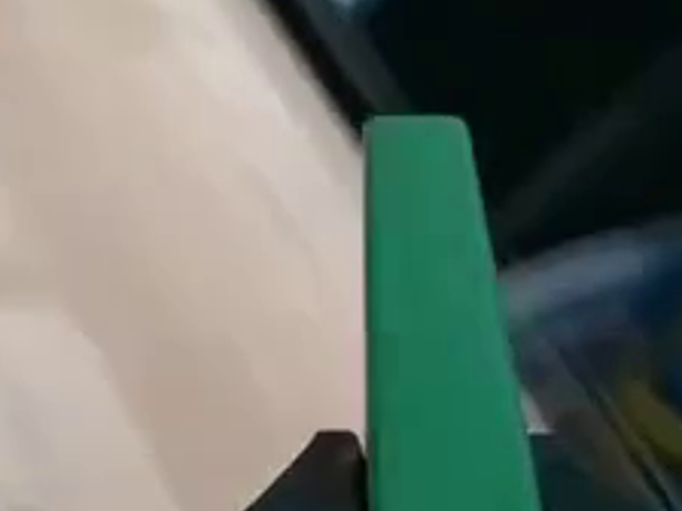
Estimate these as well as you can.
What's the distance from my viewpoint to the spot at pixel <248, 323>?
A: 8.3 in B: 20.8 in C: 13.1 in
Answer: C
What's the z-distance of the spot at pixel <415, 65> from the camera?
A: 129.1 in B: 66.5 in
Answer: B
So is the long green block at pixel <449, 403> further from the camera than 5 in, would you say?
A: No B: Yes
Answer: A
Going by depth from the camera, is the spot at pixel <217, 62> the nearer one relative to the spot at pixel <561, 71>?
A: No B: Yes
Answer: B
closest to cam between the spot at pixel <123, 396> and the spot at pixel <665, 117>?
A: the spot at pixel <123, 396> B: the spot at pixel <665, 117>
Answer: A
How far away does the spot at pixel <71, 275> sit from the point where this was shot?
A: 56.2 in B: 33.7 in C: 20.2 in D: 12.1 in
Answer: D
